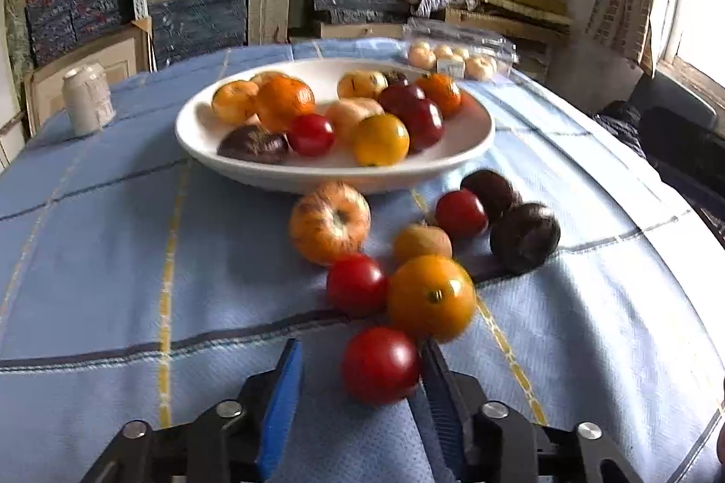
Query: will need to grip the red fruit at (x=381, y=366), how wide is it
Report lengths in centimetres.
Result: 2.7 cm.
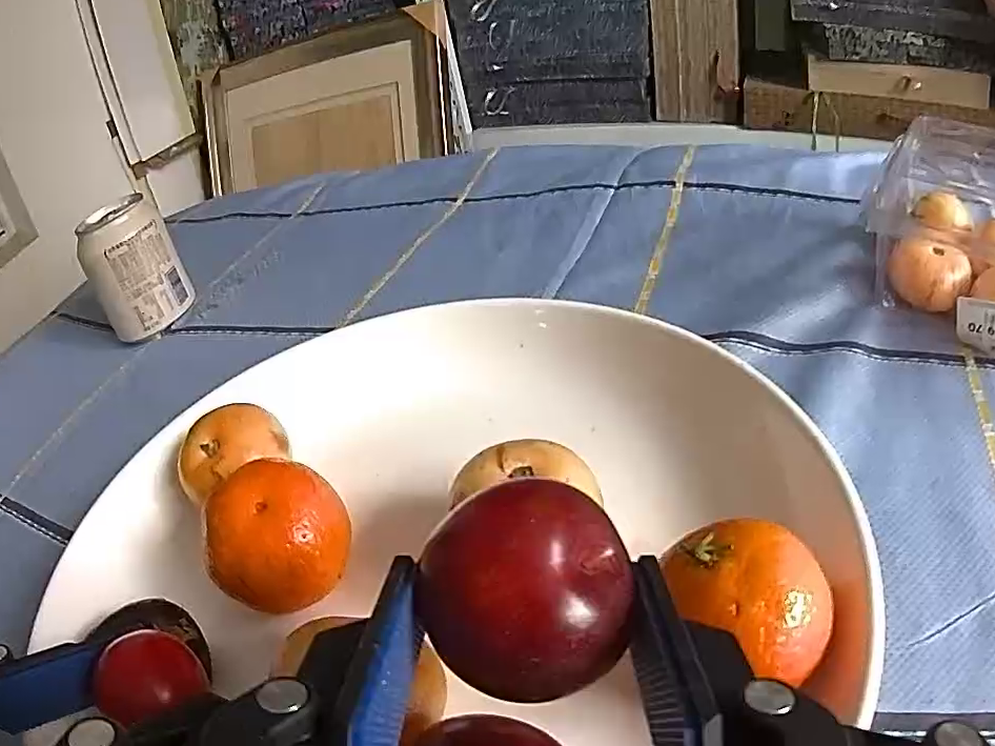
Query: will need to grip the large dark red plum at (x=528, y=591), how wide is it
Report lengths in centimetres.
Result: 3.8 cm.
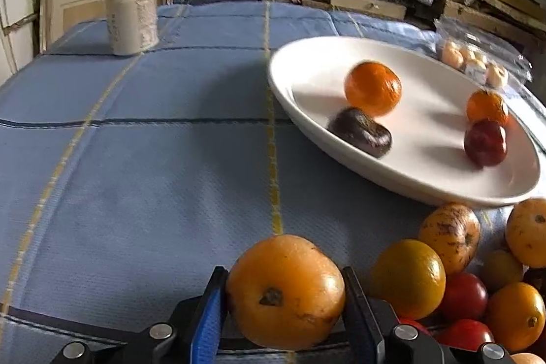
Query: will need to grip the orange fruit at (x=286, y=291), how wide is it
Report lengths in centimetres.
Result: 4.2 cm.
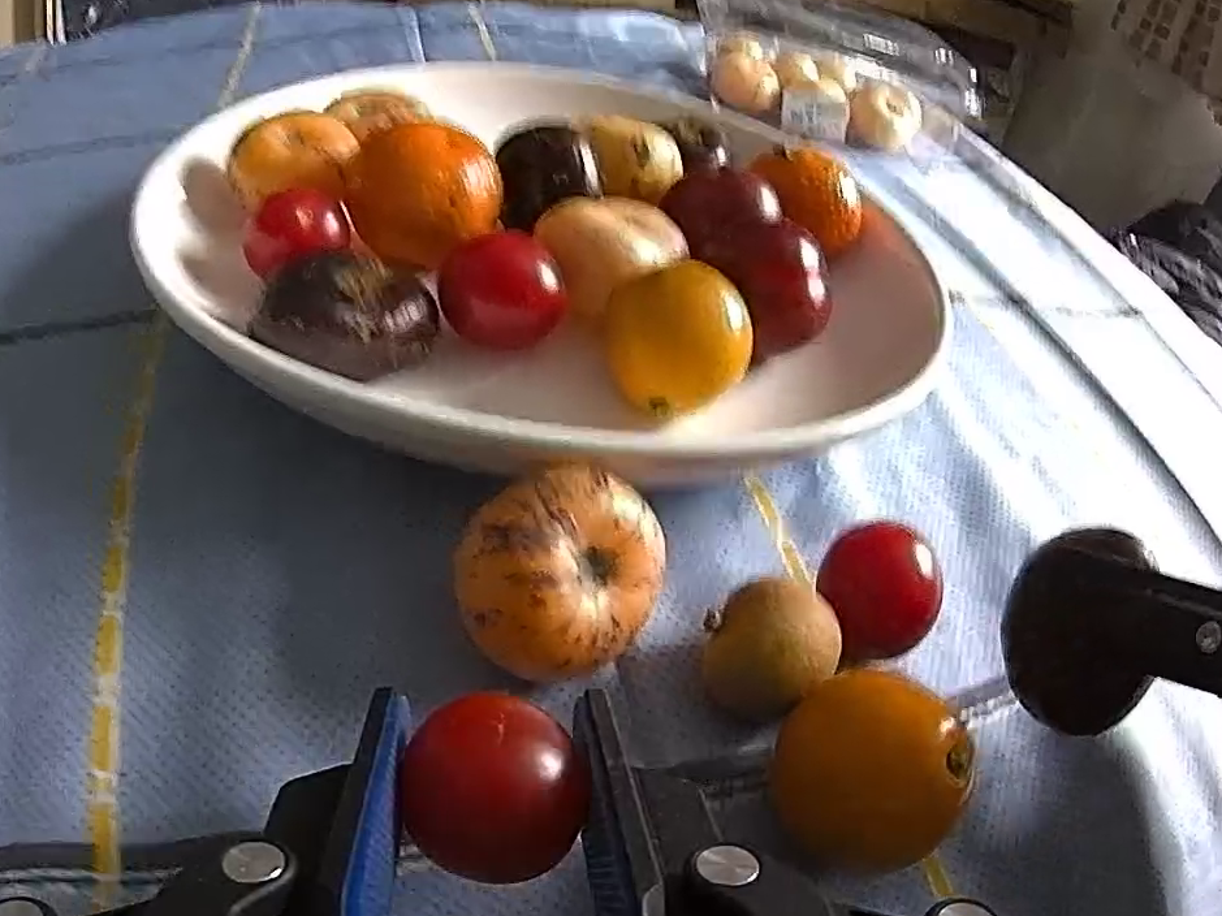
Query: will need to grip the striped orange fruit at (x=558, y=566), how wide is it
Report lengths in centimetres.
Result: 4.0 cm.
